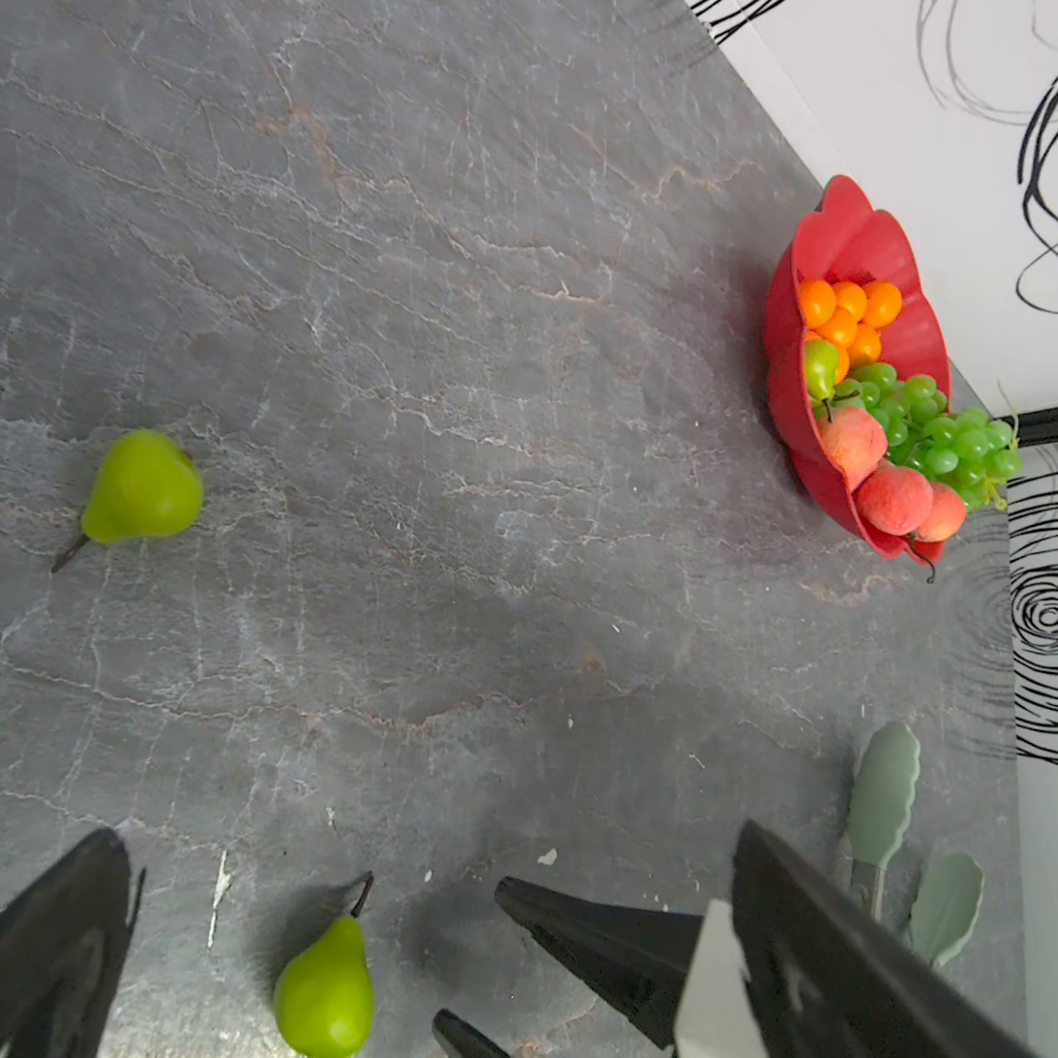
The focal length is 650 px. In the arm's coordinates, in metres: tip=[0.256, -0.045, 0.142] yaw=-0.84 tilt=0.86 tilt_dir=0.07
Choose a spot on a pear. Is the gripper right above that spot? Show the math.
Pear: pixel (320, 995)
Where the gripper would land: (171, 725)
Offset right in the image: about 0.041 m
Offset up in the image: about -0.073 m
Image right, in the arm's axes = (cos(yaw), sin(yaw)) = (cos(-0.84), sin(-0.84)) = (0.667, -0.745)
Image up, in the arm's axes = (-sin(yaw), cos(yaw)) = (0.745, 0.667)
Move = offset right * image right + offset up * image up = 0.041 * (0.667, -0.745) + (-0.073) * (0.745, 0.667) = (-0.027, -0.079) m
New position = tip + move = (0.256, -0.045) + (-0.027, -0.079) = (0.229, -0.124) m
Distance to move = sqrt((-0.027)^2 + (-0.079)^2) = 0.083 m
Lined up (within 0.02 m)? 0.083 >= 0.02, so no
